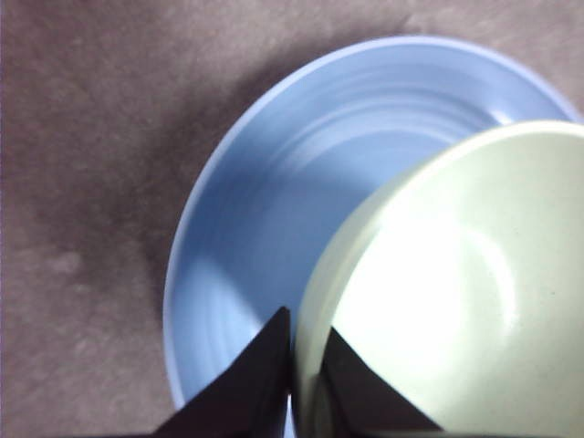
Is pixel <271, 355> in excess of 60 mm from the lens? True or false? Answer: True.
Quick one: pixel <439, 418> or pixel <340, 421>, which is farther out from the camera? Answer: Pixel <439, 418>.
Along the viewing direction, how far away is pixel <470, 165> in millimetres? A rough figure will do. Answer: Roughly 130 mm.
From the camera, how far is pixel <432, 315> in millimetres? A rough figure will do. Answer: Roughly 155 mm.
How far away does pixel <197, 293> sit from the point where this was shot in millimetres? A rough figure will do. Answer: Roughly 148 mm.
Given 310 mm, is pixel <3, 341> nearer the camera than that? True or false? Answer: True.
